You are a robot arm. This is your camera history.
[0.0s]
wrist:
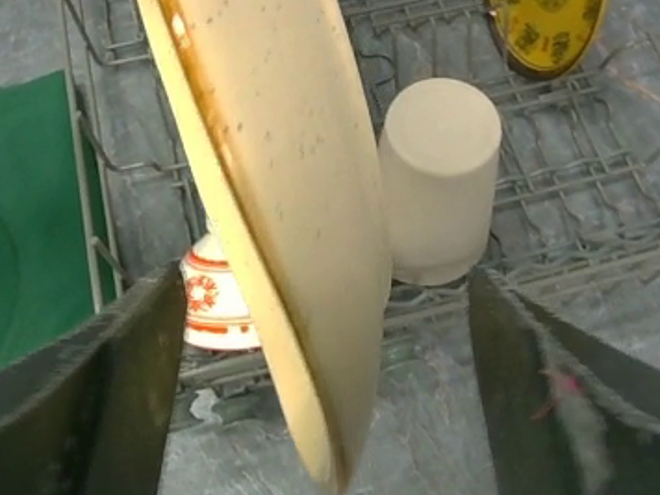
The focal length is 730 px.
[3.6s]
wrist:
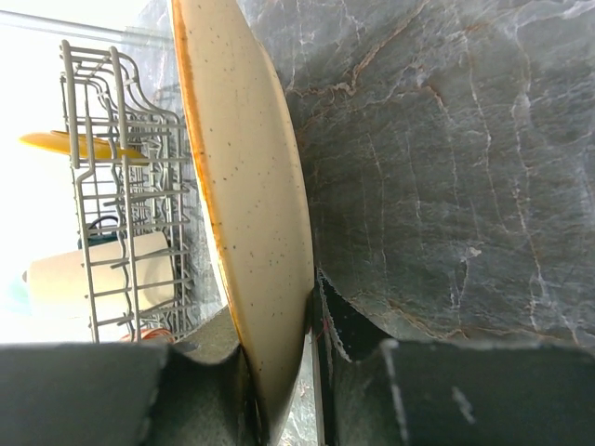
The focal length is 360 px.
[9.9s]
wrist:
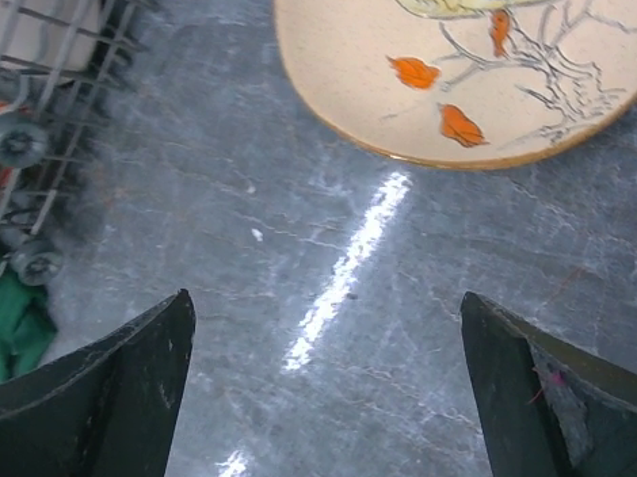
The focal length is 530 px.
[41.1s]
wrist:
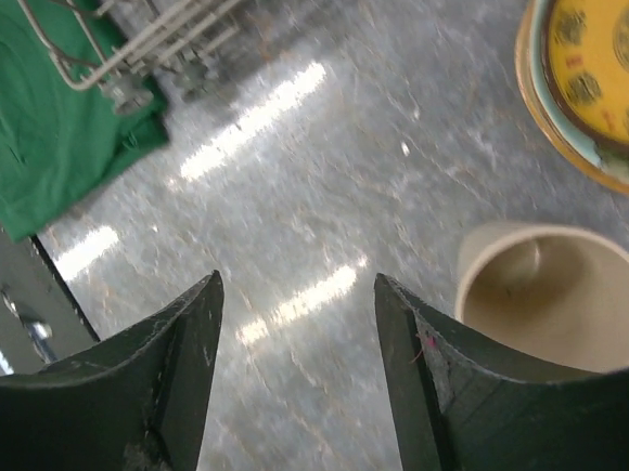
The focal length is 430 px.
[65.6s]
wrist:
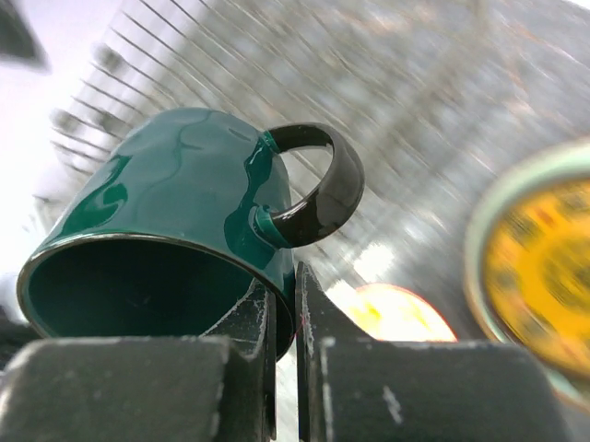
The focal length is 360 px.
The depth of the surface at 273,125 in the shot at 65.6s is 460 mm.
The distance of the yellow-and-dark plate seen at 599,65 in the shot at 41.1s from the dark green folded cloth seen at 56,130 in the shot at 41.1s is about 426 mm.
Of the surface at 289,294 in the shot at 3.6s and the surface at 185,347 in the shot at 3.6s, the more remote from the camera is the surface at 289,294 in the shot at 3.6s.
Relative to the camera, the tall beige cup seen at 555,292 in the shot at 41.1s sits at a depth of 292 mm.
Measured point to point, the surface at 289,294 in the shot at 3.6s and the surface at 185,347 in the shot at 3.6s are 33 mm apart.
